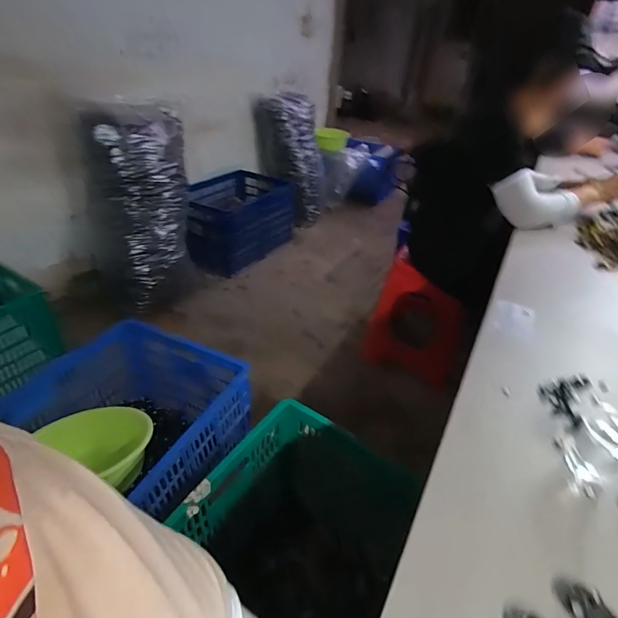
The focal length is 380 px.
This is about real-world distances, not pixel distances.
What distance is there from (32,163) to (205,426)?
1115mm

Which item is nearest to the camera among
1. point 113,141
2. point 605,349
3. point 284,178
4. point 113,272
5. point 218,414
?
point 605,349

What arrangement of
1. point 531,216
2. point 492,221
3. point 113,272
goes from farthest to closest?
point 113,272, point 492,221, point 531,216

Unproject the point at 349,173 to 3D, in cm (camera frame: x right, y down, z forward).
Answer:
(28.5, -94.9, 267.8)

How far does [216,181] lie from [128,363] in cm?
141.0

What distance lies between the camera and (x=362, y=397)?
141.3 cm

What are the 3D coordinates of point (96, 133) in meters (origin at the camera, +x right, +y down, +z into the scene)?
(-0.771, -0.636, 1.392)

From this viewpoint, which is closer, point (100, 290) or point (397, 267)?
point (397, 267)

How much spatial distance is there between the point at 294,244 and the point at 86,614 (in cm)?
209.1

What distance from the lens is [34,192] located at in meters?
1.29

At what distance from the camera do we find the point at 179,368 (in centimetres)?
111.2

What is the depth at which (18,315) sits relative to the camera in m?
1.25

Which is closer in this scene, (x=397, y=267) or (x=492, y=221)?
(x=492, y=221)

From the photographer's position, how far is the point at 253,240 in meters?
2.13

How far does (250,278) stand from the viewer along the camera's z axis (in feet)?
6.95

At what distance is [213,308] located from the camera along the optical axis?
71.57 inches

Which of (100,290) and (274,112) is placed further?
(274,112)

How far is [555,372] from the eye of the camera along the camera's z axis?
60.7cm

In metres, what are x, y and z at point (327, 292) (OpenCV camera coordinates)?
(0.101, -0.090, 2.044)

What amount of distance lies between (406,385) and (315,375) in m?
0.44

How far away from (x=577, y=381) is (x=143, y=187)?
158.1 centimetres

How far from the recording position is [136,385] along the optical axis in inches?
45.73

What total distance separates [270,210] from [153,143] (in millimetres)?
726
